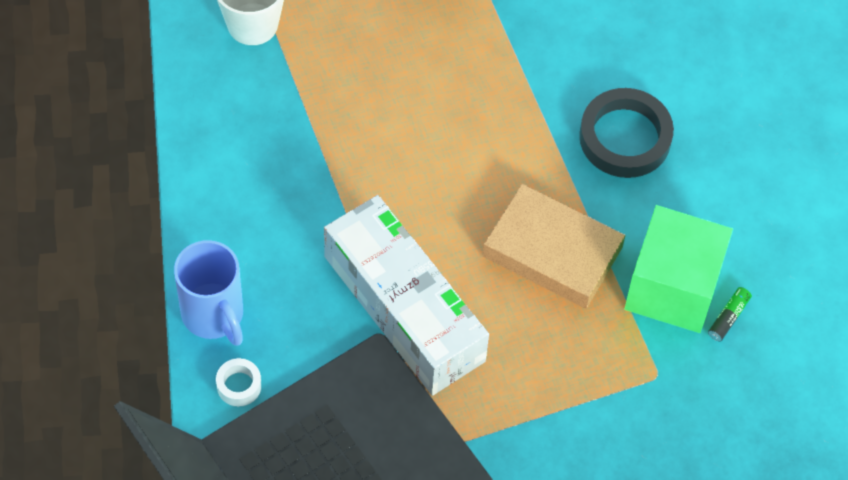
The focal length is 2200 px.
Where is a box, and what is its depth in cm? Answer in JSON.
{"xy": [405, 294], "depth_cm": 233.9}
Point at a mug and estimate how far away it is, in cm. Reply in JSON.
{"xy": [210, 291], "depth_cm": 241.0}
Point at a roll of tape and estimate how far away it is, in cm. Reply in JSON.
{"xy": [238, 368], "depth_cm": 236.0}
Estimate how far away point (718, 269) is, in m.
2.35
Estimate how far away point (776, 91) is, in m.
2.56
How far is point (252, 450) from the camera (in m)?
2.31
